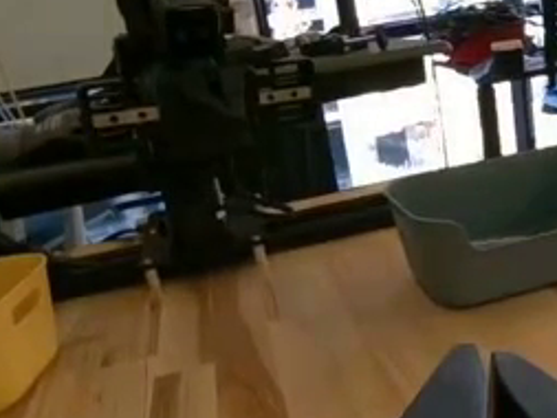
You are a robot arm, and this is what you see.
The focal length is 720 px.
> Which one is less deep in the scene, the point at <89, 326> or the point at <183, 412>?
point at <183, 412>
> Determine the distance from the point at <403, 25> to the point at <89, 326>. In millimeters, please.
3167
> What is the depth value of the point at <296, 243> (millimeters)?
773
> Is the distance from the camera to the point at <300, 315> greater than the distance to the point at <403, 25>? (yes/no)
no
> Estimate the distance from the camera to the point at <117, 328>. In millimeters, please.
653
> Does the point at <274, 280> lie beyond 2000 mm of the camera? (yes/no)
no
